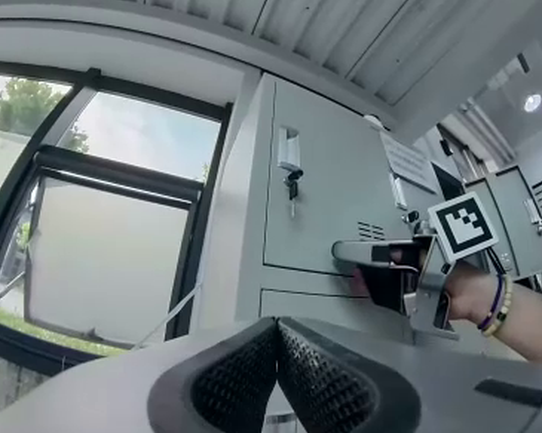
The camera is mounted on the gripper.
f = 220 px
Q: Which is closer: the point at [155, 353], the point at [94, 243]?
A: point at [155, 353]
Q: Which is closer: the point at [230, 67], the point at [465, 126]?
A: point at [230, 67]
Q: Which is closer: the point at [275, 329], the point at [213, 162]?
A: point at [275, 329]
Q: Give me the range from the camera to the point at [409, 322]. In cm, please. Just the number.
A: 34.0
